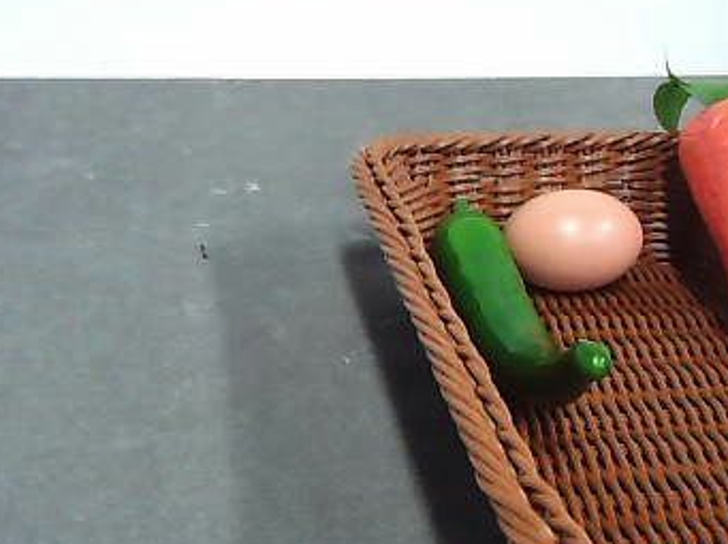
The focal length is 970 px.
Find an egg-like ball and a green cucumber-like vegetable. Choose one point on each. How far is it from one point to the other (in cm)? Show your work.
Egg-like ball: pixel (575, 235), depth ≈ 41.1 cm
Green cucumber-like vegetable: pixel (504, 306), depth ≈ 36.1 cm
Gap across the image ≈ 5.1 cm
Depth gap = 41.1 − 36.1 = 5.0 cm
Straight-line distance = √(gap across the image² + depth gap²) = √(5.1² + 5.0²) = 7.1 cm
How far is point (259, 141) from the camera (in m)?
0.619
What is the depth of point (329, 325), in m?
0.427
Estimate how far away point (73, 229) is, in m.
0.498
